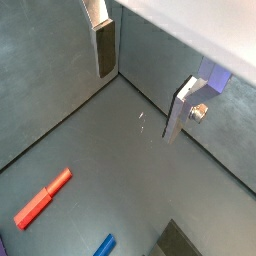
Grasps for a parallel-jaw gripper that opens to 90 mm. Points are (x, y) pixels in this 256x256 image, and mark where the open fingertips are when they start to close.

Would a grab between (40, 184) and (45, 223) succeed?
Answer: Yes

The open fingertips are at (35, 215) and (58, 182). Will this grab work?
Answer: No

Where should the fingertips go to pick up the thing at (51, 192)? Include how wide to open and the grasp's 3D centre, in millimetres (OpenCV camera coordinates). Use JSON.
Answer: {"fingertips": [[36, 191], [53, 210]], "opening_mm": 45, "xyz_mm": [-143, 96, 277]}

